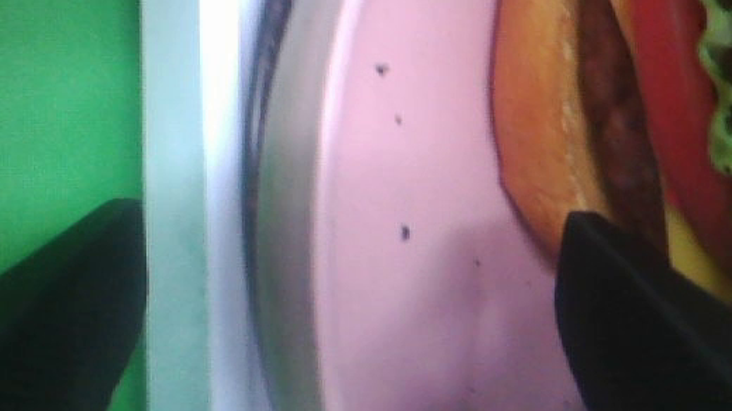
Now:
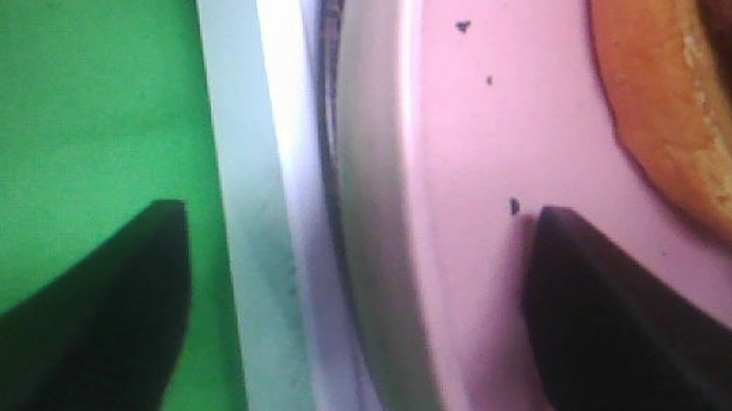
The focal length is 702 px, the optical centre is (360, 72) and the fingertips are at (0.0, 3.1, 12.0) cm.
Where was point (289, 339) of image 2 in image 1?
[193, 334]
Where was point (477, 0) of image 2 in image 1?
[398, 48]
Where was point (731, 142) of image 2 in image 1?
[590, 199]
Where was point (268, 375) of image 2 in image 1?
[170, 363]
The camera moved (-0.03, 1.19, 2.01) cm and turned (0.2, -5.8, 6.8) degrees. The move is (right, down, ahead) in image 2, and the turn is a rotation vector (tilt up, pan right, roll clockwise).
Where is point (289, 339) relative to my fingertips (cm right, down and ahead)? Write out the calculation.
Match in image 1: (193, 334)
Lens distortion: too large to triangulate
Depth by eye ≈ 10.6 cm
Right of the camera = (x - centre x) × depth / focal length = (289 - 360) × 10.6 / 702 = -1.1 cm
Down from the camera = (y - centre y) × depth / focal length = (339 - 72) × 10.6 / 702 = 4.0 cm
From the fingertips = (right, down, depth) - fingertips = (-1.1, 4.0, 10.6) - (0.0, 3.1, 12.0) = (-1.1, 0.9, -1.4) cm
Is that point where the fingertips would close? yes
